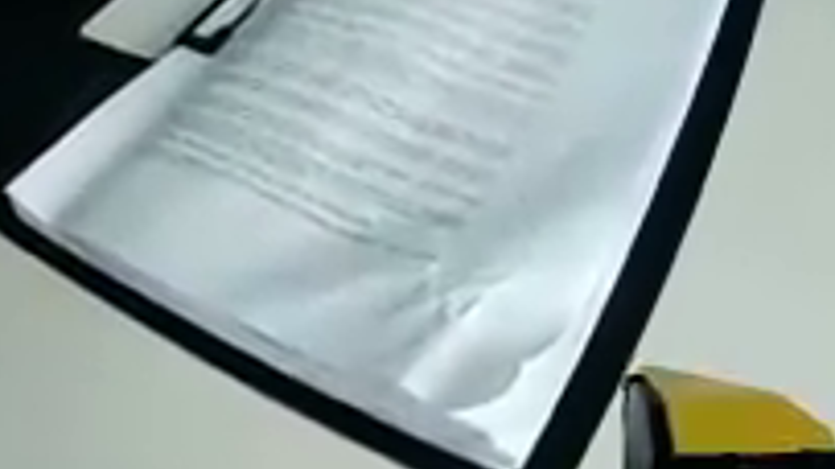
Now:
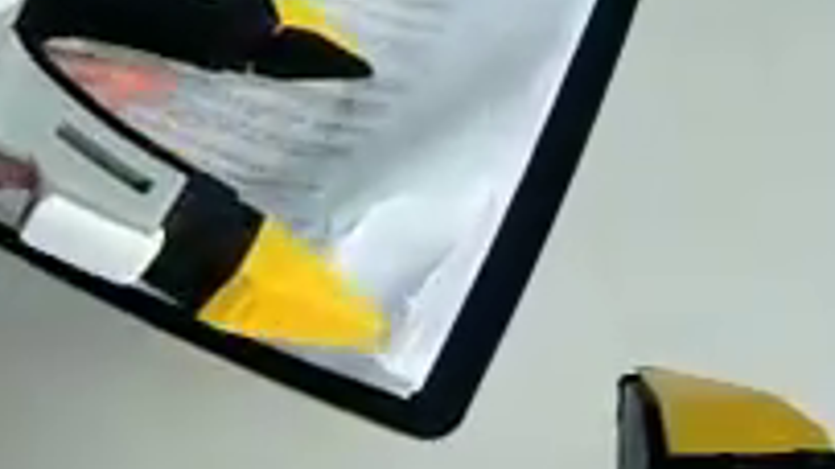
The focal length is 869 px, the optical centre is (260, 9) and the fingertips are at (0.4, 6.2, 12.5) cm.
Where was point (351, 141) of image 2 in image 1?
[460, 210]
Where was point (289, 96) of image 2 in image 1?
[392, 152]
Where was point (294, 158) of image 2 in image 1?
[398, 217]
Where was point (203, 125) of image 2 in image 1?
[301, 173]
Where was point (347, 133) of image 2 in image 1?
[454, 199]
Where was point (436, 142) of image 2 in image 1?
[546, 220]
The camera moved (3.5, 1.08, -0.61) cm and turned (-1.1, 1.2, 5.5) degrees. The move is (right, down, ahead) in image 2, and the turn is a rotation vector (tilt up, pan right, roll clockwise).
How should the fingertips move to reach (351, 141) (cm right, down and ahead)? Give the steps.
In image 1: (460, 210)
Lens distortion: small
Without the rotation = (460, 210) rotated by (1.1, -1.2, -5.5) degrees = (458, 173)
Parallax in x = 458 - 351 = 107 px
Pixels from centre = 458 - 260 = 198 px
Depth = (focal length × move right - pixels from centre × move ahead) / parallax = (869 × 3.5 - 198 × (-0.61)) / 107 = (3041.5 - (-120.78)) / 107 = 3162.28 / 107 = 29.6 cm
Right of the camera = (x - centre x) × depth / focal length = (351 - 260) × 29.6 / 869 = 3.1 cm
Down from the camera = (y - centre y) × depth / focal length = (141 - 9) × 29.6 / 869 = 4.5 cm
From the fingertips = (right, down, depth) - fingertips = (3.1, 4.5, 29.6) - (0.4, 6.2, 12.5) = (2.7, -1.7, 17.1) cm
Is that point where the fingertips would close? no
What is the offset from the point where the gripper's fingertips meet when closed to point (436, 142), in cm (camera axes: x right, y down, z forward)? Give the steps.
In image 1: (546, 220)
Lens distortion: too large to triangulate
Depth by eye ≈ 27.6 cm
Right of the camera = (x - centre x) × depth / focal length = (436 - 260) × 27.6 / 869 = 5.6 cm
Down from the camera = (y - centre y) × depth / focal length = (142 - 9) × 27.6 / 869 = 4.2 cm
From the fingertips = (right, down, depth) - fingertips = (5.6, 4.2, 27.6) - (0.4, 6.2, 12.5) = (5.2, -2.0, 15.1) cm
Is that point where the fingertips would close? no
